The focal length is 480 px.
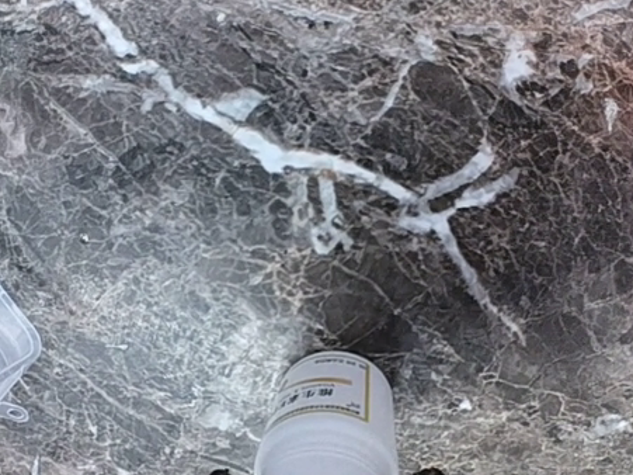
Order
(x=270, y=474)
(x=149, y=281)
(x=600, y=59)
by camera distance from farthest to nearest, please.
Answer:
1. (x=149, y=281)
2. (x=600, y=59)
3. (x=270, y=474)

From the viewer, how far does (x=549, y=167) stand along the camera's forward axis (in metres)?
0.119

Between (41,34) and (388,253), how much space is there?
125 millimetres

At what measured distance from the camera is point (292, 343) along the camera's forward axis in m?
0.137

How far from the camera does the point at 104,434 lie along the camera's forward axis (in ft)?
0.500

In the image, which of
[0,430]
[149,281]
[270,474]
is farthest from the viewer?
[0,430]

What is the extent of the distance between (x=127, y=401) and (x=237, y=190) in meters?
0.082

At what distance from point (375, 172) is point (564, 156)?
0.053 m

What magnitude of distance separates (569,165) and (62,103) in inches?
5.81

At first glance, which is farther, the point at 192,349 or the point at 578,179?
the point at 192,349

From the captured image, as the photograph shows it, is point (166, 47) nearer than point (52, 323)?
Yes

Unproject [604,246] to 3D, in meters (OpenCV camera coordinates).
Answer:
(0.083, 0.002, 0.122)

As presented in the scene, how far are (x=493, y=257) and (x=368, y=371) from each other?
0.151ft

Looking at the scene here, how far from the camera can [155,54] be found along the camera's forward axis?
0.123 m

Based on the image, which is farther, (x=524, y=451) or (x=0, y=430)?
(x=0, y=430)

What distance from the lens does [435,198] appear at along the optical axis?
0.124 meters

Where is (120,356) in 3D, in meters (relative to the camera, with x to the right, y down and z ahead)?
(-0.064, 0.038, 0.144)

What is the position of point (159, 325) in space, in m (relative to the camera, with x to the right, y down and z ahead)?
(-0.048, 0.027, 0.140)

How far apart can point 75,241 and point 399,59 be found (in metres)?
0.109

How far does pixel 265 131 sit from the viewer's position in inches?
4.91

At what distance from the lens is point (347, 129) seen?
0.123 m

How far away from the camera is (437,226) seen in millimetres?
126

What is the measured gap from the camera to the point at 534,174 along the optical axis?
120 mm
